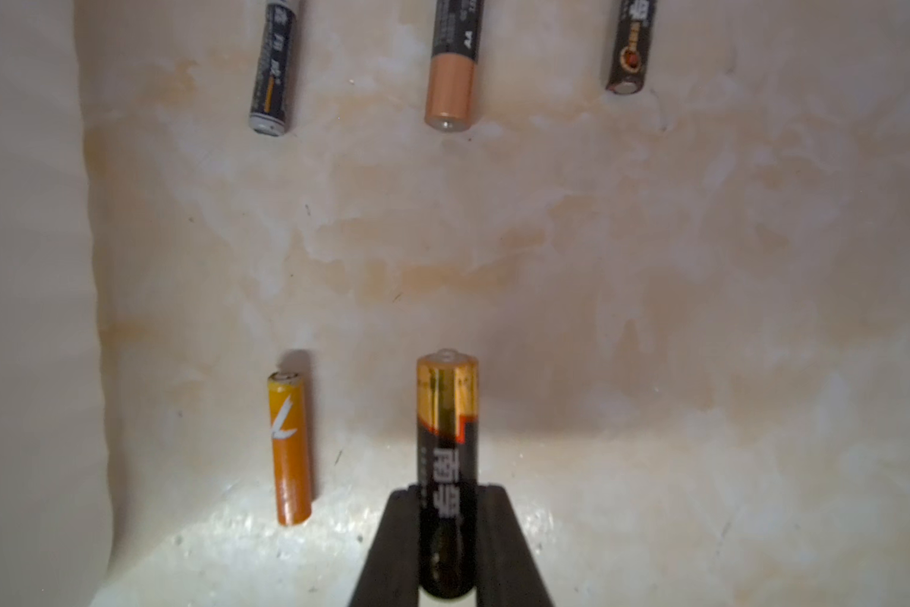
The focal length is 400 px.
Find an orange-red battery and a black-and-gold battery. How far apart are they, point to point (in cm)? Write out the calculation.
Orange-red battery: at (287, 386), depth ≈ 12.1 cm
Black-and-gold battery: at (446, 369), depth ≈ 8.8 cm
Difference in the image plane ≈ 4.9 cm
Depth difference = 12.1 − 8.8 = 3.3 cm
Total distance = √(difference in the image plane² + depth difference²) = √(4.9² + 3.3²) = 5.9 cm
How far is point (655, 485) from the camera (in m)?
0.137
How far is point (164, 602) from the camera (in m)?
0.133
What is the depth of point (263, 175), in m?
0.127
